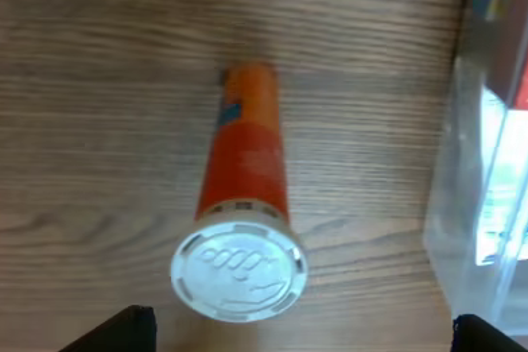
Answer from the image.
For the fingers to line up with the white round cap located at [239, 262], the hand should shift 14 mm to the left.
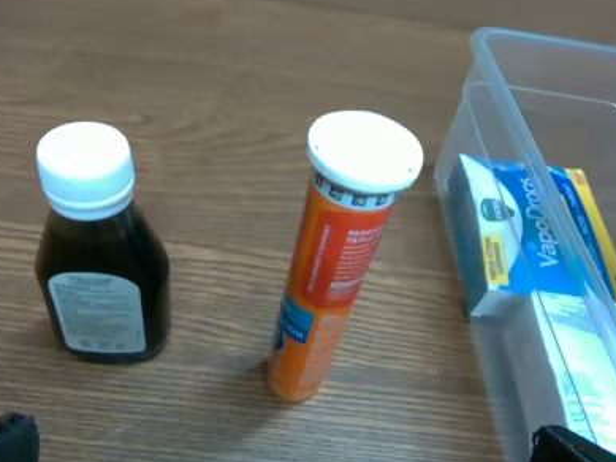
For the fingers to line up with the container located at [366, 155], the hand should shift 24 mm to the right.
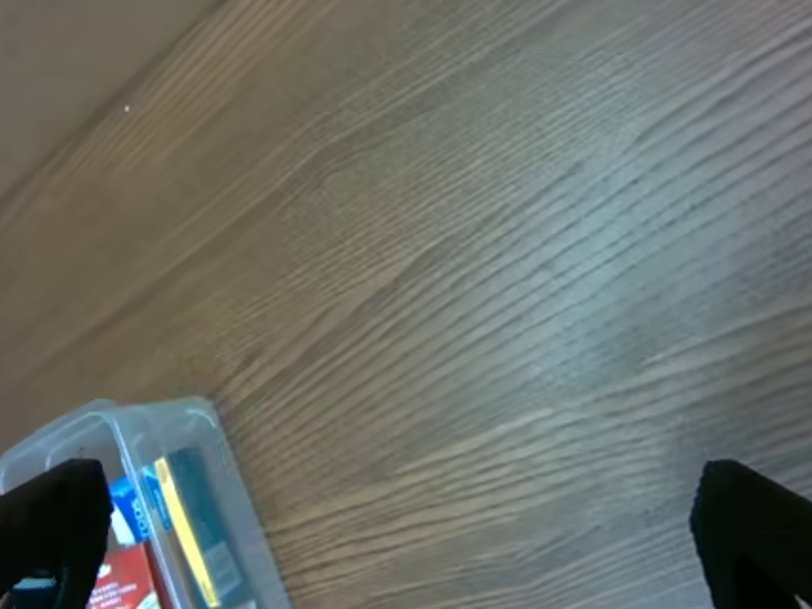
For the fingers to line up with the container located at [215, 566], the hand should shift 127 mm to the left.
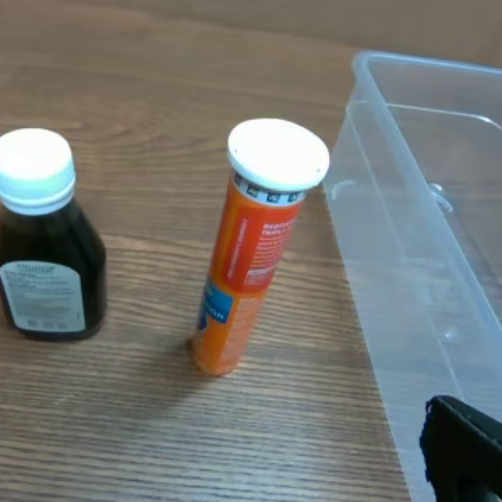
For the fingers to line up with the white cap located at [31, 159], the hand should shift 63 mm to the left.
